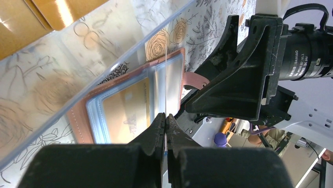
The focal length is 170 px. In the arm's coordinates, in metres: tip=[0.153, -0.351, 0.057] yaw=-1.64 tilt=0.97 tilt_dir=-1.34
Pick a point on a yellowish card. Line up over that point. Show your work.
Yellowish card: at (125, 111)
Going straight down, the gripper lands at: (130, 99)
Error right in the picture ≈ -0.008 m
Error up in the picture ≈ -0.010 m
Picture right, in the arm's axes = (cos(yaw), sin(yaw)) = (cos(-1.64), sin(-1.64)) = (-0.069, -0.998)
Picture up, in the arm's axes = (-sin(yaw), cos(yaw)) = (0.998, -0.069)
Move = error right × picture right + error up × picture up = -0.008 × (-0.069, -0.998) + (-0.010) × (0.998, -0.069) = (-0.009, 0.009) m
New position = tip + move = (0.153, -0.351) + (-0.009, 0.009) = (0.144, -0.342) m
Length of the move = √((-0.009)² + 0.009²) = 0.013 m
Already lined up (within 0.02 m)? 0.013 < 0.02, so yes
